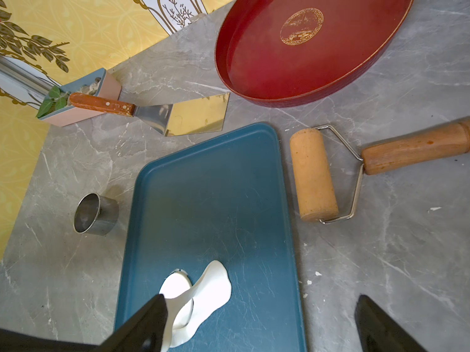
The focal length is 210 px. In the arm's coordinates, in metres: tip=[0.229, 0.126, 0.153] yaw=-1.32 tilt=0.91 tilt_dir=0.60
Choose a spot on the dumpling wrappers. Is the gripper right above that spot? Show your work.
Dumpling wrappers: at (173, 286)
Spot straight below the gripper: (313, 288)
Offset right in the image ≈ -0.183 m
Offset up in the image ≈ -0.004 m
Image right, in the arm's axes = (cos(yaw), sin(yaw)) = (cos(-1.32), sin(-1.32)) = (0.248, -0.969)
Image up, in the arm's axes = (-sin(yaw), cos(yaw)) = (0.969, 0.248)
Move = offset right * image right + offset up * image up = -0.183 * (0.248, -0.969) + (-0.004) * (0.969, 0.248) = (-0.049, 0.176) m
Goal = tip + move = (0.229, 0.126) + (-0.049, 0.176) = (0.180, 0.302) m
Distance to move = sqrt((-0.049)^2 + 0.176^2) = 0.183 m
Lined up (within 0.02 m)? 0.183 >= 0.02, so no
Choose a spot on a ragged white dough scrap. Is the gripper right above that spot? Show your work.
Ragged white dough scrap: at (211, 289)
Spot straight below the gripper: (313, 288)
Offset right in the image ≈ -0.122 m
Offset up in the image ≈ -0.005 m
Image right, in the arm's axes = (cos(yaw), sin(yaw)) = (cos(-1.32), sin(-1.32)) = (0.248, -0.969)
Image up, in the arm's axes = (-sin(yaw), cos(yaw)) = (0.969, 0.248)
Move = offset right * image right + offset up * image up = -0.122 * (0.248, -0.969) + (-0.005) * (0.969, 0.248) = (-0.035, 0.117) m
Goal = tip + move = (0.229, 0.126) + (-0.035, 0.117) = (0.194, 0.243) m
Distance to move = sqrt((-0.035)^2 + 0.117^2) = 0.122 m
Lined up (within 0.02 m)? 0.122 >= 0.02, so no
